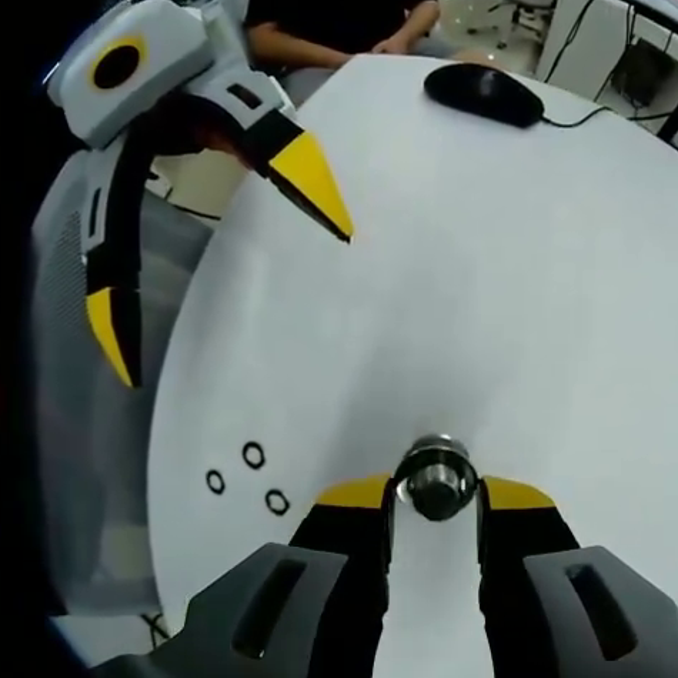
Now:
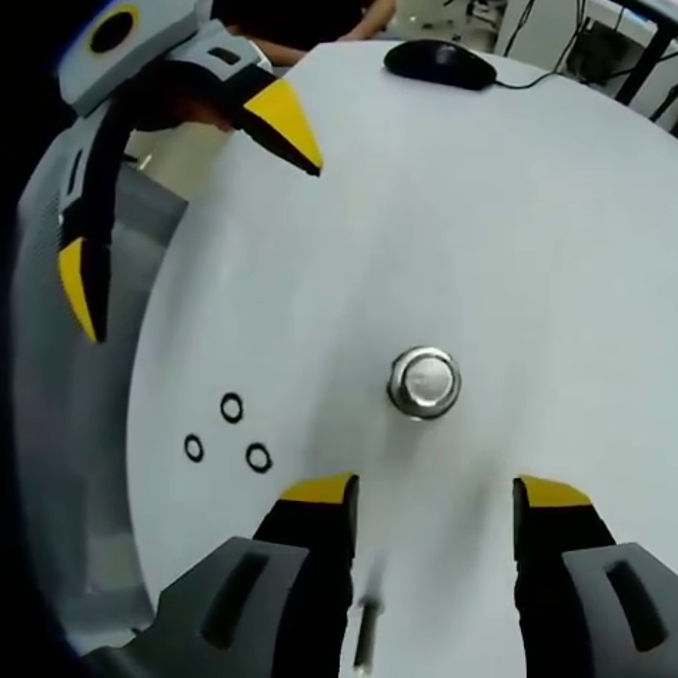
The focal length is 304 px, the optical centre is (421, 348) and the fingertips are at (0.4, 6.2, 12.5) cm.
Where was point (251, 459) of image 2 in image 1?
[271, 503]
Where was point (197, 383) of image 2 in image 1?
[220, 424]
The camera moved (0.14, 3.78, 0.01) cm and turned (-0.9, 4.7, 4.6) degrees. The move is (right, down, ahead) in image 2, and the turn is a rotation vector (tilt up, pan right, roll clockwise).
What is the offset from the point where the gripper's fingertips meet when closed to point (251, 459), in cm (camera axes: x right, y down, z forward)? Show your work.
Same point in image 1: (271, 503)
Lens distortion: too large to triangulate
Estimated depth ≈ 15.3 cm
Right of the camera ≈ -10.2 cm
Down from the camera ≈ 6.7 cm
From the fingertips = (right, down, depth) - fingertips = (-10.2, 6.7, 15.3) - (0.4, 6.2, 12.5) = (-10.6, 0.5, 2.8) cm
Between the fingers? no
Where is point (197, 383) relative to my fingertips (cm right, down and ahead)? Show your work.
Same point in image 1: (220, 424)
Lens distortion: too large to triangulate
Estimated depth ≈ 15.8 cm
Right of the camera ≈ -14.6 cm
Down from the camera ≈ 2.3 cm
From the fingertips = (right, down, depth) - fingertips = (-14.6, 2.3, 15.8) - (0.4, 6.2, 12.5) = (-15.0, -3.9, 3.3) cm
Between the fingers? no
